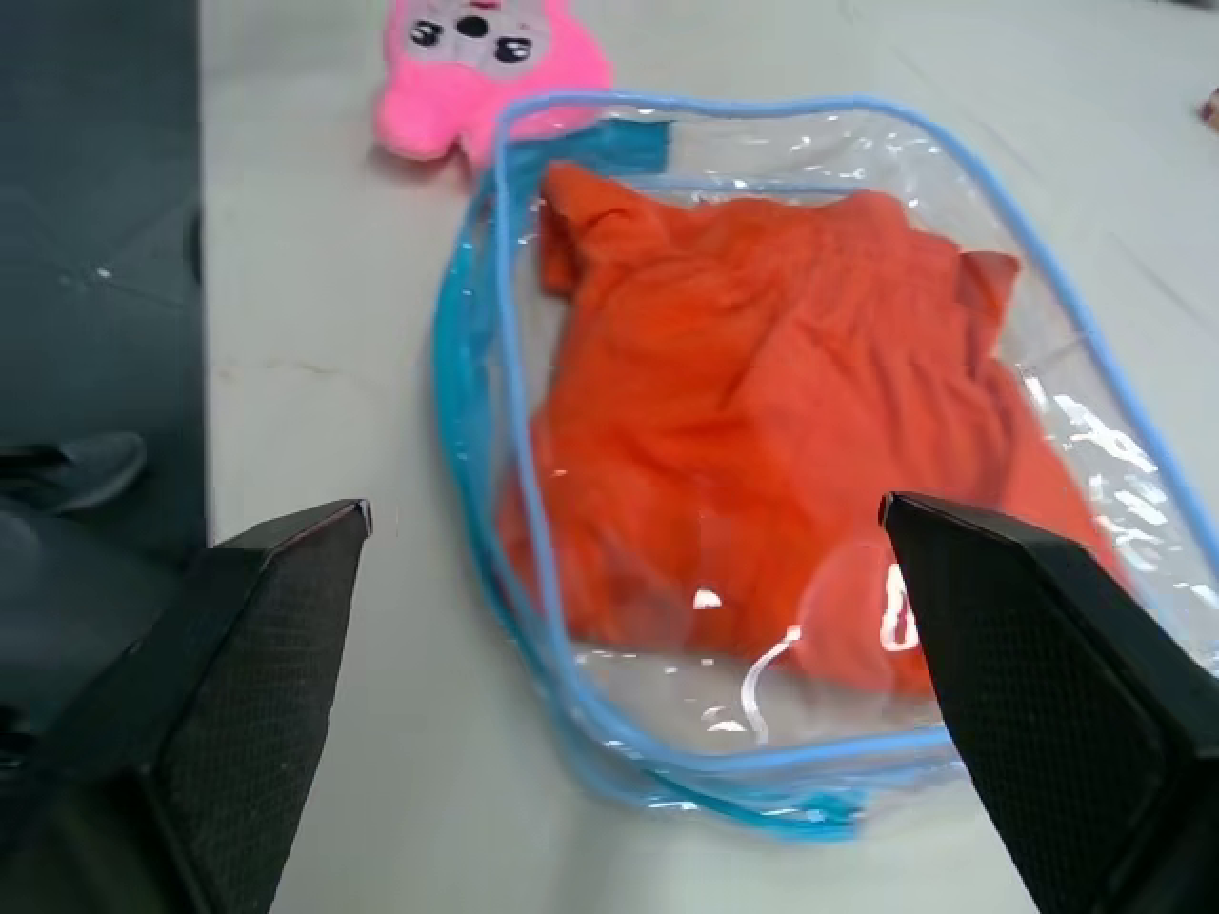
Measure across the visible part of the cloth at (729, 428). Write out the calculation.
True span ≈ 16.3 cm
Endpoints: (537, 410), (1057, 459)
Apparent span = √((1057 - 537)² + (459 - 410)²) = 522 px
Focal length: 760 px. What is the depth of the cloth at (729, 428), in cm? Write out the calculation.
Depth = focal length · true span / apparent span = 760 · 16.3 / 522 = 23.7 cm
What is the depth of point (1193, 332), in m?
0.301
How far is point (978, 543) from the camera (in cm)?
8.1
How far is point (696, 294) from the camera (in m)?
0.250
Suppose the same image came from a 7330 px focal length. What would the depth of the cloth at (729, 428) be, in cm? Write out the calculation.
Depth = focal length · true span / apparent span = 7330 · 16.3 / 522 = 228.9 cm
